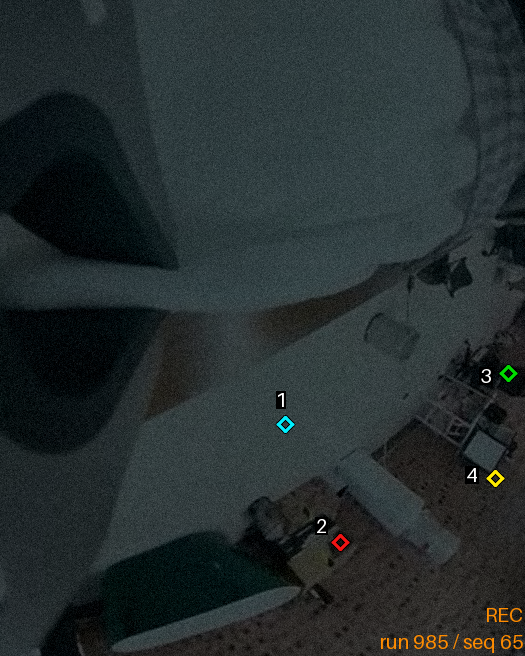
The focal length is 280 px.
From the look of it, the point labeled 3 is 2.98m from the camera.
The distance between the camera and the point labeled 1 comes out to 1.88m.
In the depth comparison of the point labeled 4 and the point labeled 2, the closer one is the point labeled 2.
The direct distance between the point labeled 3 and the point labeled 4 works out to 1.40m.
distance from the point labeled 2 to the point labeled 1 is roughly 1.17m
